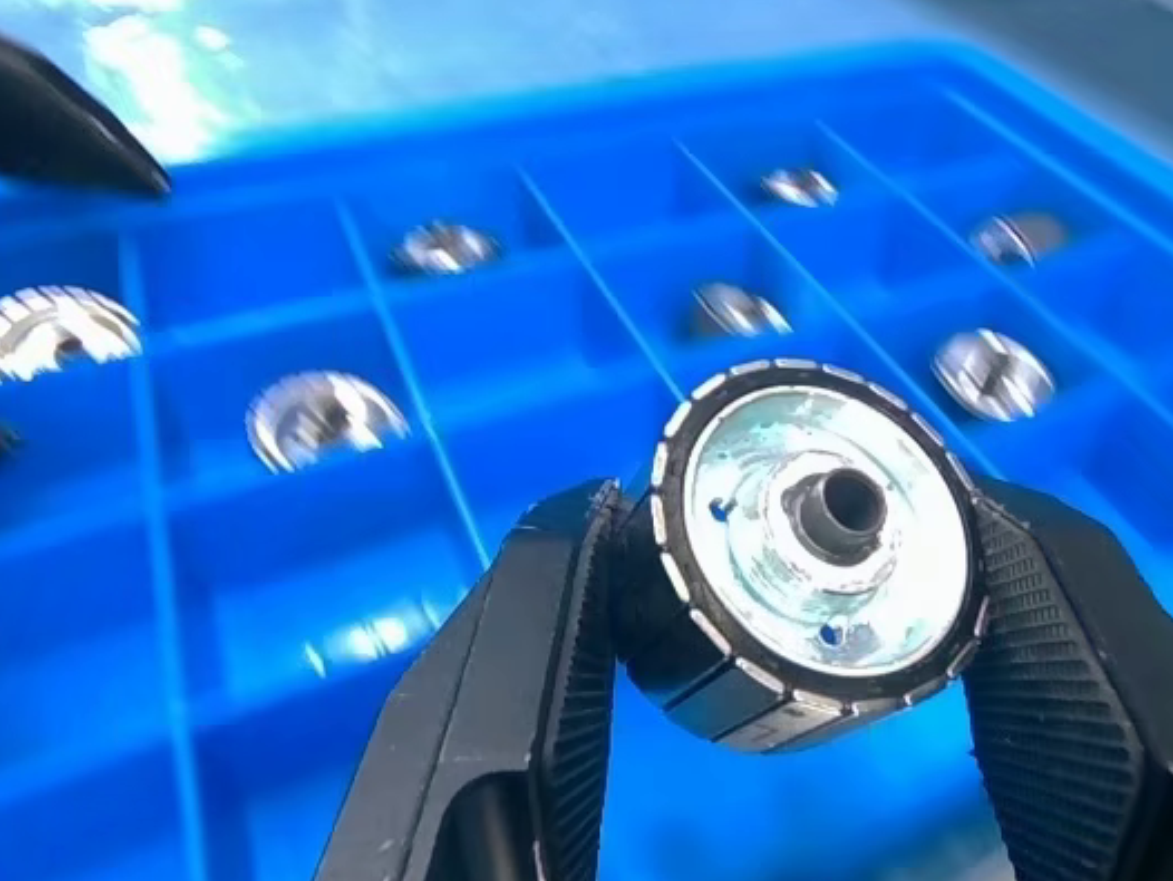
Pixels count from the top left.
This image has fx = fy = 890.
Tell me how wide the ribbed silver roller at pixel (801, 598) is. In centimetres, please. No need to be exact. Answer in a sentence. Side to side, the width of the ribbed silver roller at pixel (801, 598) is about 4 centimetres.
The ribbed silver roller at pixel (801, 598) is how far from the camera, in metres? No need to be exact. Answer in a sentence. The camera is separated from the ribbed silver roller at pixel (801, 598) by 0.08 metres.
